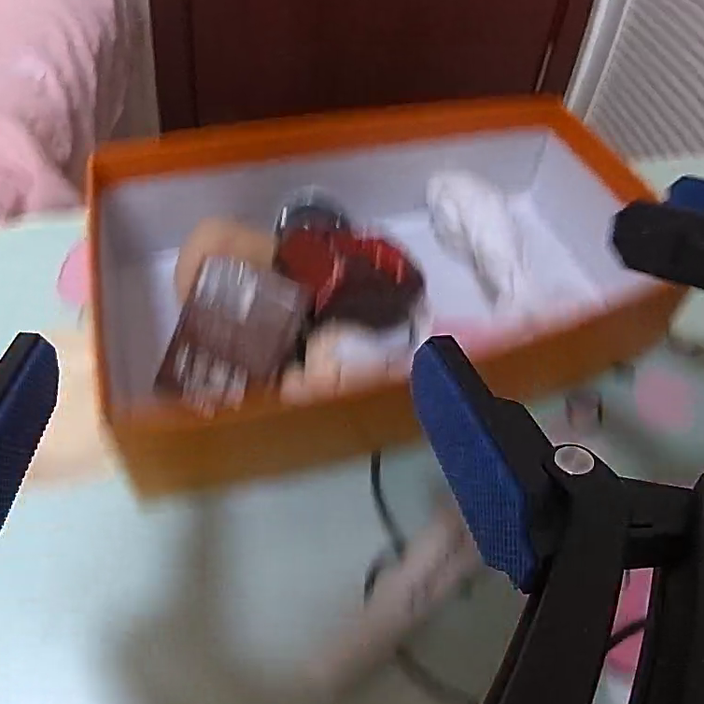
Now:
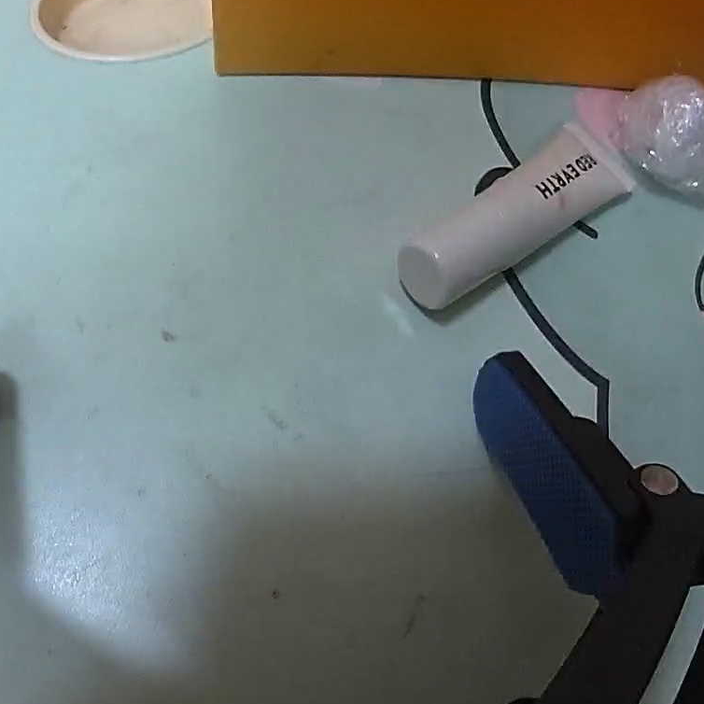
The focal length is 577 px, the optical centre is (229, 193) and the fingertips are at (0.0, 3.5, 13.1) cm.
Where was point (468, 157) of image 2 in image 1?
[357, 559]
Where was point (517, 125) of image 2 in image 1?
[403, 498]
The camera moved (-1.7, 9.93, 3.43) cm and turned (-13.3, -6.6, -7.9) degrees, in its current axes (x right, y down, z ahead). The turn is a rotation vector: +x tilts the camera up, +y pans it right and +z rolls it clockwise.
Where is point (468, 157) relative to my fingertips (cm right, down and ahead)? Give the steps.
Same point in image 1: (357, 559)
Lens distortion: too large to triangulate
Depth by eye ≈ 15.3 cm
Right of the camera ≈ 6.8 cm
Down from the camera ≈ -1.0 cm
Offset = (right, down, depth) - fingertips = (6.8, -1.0, 15.3) - (0.0, 3.5, 13.1) = (6.8, -4.5, 2.2) cm
Would the fingertips close on that exact spot? no
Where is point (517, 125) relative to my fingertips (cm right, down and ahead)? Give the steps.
Same point in image 1: (403, 498)
Lens distortion: too large to triangulate
Depth by eye ≈ 16.2 cm
Right of the camera ≈ 8.9 cm
Down from the camera ≈ -2.1 cm
Offset = (right, down, depth) - fingertips = (8.9, -2.1, 16.2) - (0.0, 3.5, 13.1) = (8.9, -5.6, 3.1) cm
Would the fingertips close on that exact spot? no
